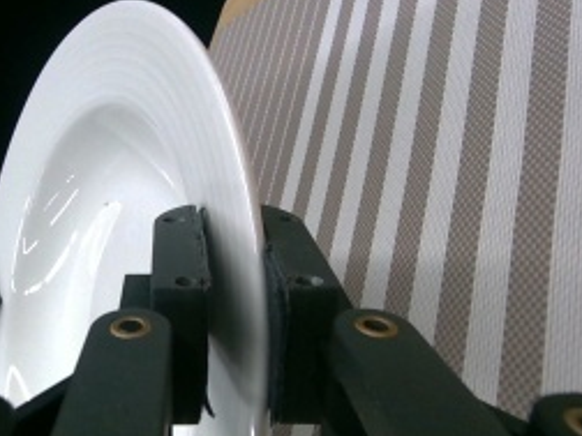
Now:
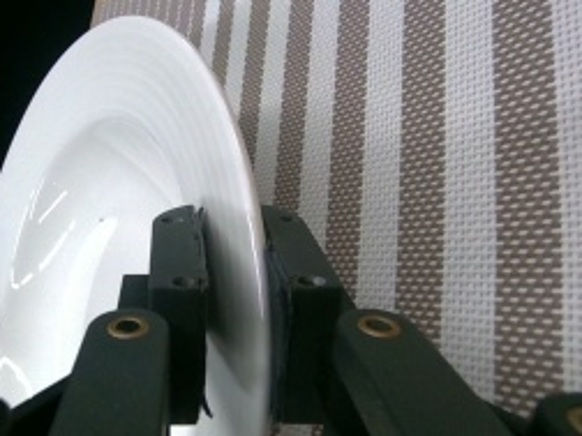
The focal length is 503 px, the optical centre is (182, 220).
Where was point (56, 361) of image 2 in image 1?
hidden
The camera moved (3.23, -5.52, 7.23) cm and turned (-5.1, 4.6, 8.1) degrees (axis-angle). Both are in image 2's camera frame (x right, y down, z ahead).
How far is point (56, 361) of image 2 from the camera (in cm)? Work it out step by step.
In image 1: hidden, so can't triangulate
Depth by eye ~ 21.5 cm
